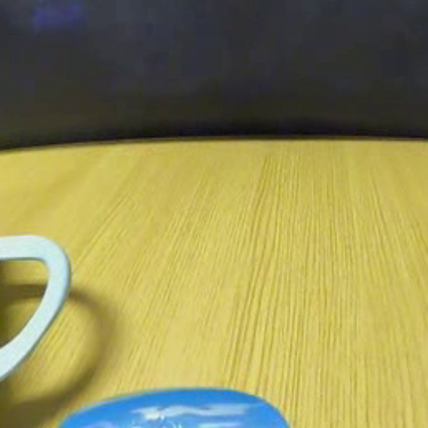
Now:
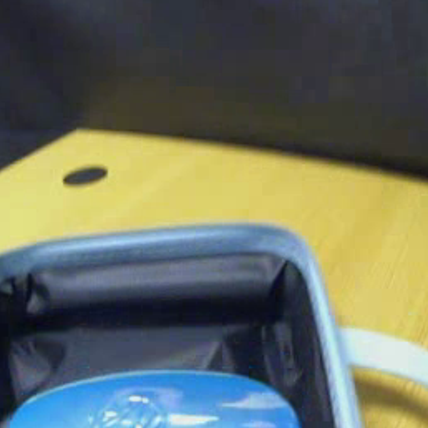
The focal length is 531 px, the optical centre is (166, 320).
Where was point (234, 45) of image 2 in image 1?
out of view
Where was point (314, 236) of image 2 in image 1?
[10, 201]
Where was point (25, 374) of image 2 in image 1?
out of view
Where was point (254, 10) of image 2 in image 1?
out of view
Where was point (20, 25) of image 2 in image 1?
out of view
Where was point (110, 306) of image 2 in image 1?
out of view
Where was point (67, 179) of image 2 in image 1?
out of view
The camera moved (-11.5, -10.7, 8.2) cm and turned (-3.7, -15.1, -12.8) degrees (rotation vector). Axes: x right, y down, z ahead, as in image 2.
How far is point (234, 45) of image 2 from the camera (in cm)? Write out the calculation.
In image 1: out of view, so can't triangulate
Estimated depth ≈ 50.7 cm
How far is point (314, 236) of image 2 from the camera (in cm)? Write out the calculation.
In image 1: (10, 201)
Lens distortion: too large to triangulate
Estimated depth ≈ 44.8 cm
